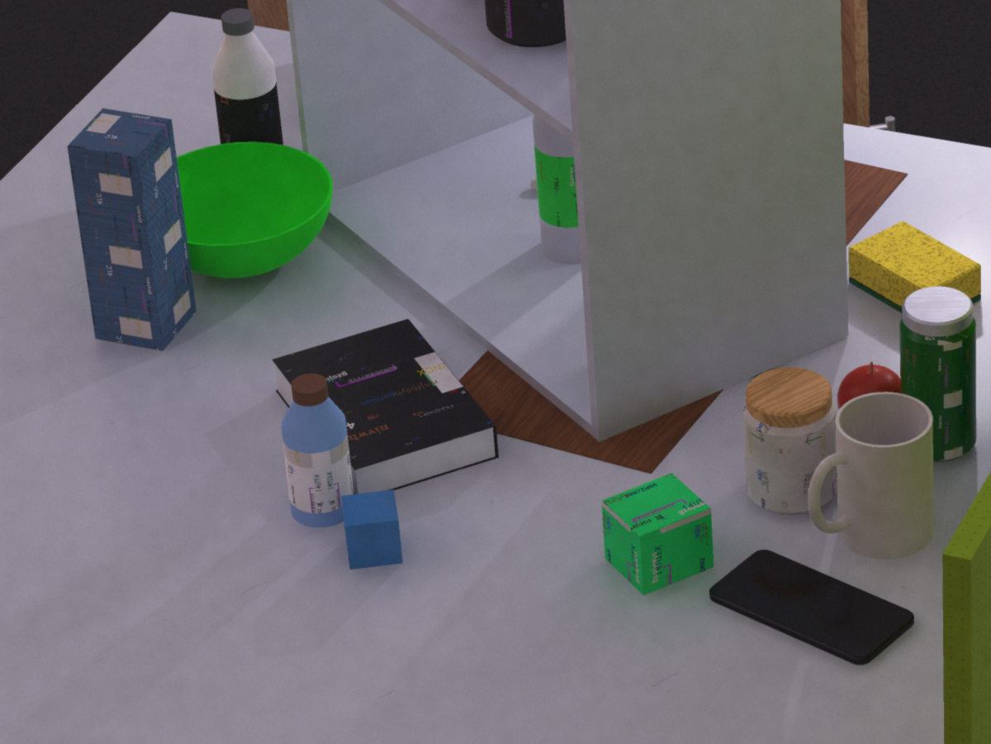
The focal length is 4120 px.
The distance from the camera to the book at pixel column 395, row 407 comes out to 3.58m.
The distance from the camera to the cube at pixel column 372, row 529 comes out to 3.43m.
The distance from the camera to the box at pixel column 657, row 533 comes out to 3.36m.
